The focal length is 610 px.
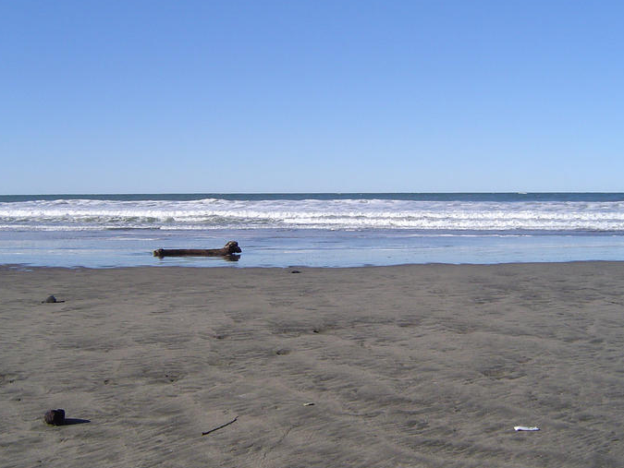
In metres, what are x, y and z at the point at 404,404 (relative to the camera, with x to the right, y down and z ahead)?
(0.59, 1.10, 3.91)

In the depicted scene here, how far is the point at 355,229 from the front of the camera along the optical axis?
2366 cm

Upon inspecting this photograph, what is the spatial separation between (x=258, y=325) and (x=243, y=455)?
306 centimetres

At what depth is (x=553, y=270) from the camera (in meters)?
10.6

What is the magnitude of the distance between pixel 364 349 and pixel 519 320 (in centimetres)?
213

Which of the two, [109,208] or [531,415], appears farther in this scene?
[109,208]

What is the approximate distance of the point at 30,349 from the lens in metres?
5.34

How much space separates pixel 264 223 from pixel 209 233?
5925mm

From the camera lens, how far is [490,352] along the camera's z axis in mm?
5142

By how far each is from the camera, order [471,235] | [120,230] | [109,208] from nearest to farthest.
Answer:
[471,235] < [120,230] < [109,208]

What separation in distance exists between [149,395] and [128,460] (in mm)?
967

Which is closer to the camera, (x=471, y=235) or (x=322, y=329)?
(x=322, y=329)

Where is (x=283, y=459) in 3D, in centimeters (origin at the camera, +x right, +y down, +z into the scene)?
(-15, 117, 317)

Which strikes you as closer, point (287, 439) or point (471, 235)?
point (287, 439)

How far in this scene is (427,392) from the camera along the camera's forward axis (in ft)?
13.5

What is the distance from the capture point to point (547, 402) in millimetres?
3942

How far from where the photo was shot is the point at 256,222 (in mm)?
29464

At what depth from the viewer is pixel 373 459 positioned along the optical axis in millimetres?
3153

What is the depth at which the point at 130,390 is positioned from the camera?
13.9 feet

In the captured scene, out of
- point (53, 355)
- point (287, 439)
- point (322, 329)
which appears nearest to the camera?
point (287, 439)

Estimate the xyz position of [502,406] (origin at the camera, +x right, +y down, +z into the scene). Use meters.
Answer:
(1.22, 1.10, 3.86)

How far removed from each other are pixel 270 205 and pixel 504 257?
27.5 meters

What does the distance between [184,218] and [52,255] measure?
18458mm
